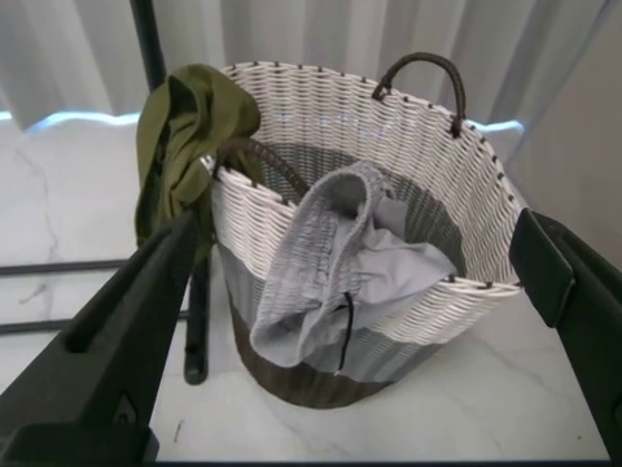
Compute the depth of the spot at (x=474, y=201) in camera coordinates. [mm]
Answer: The camera is 548 mm from the spot at (x=474, y=201).
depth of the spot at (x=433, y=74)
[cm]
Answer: That's 120 cm.
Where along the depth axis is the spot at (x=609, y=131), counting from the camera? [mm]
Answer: Approximately 929 mm.
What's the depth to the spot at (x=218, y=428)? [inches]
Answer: That's 28 in.
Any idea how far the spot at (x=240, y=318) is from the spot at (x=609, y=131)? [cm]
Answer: About 92 cm apart.
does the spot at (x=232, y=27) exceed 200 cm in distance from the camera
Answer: no
